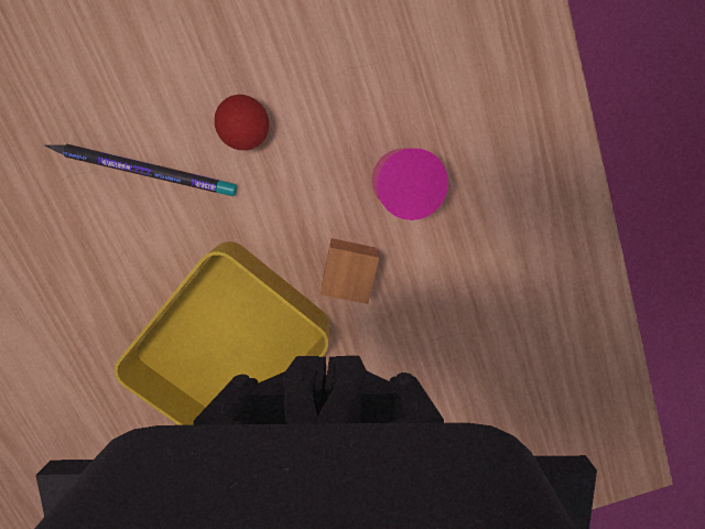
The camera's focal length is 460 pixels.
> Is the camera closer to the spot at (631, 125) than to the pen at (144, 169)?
No
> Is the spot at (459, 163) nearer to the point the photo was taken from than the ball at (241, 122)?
No
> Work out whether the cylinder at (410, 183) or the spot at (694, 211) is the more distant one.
The spot at (694, 211)
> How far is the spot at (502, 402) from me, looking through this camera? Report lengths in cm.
42.3 cm
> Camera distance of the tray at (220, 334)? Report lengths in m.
0.397 m
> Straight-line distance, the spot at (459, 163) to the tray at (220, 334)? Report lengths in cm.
24.8 cm
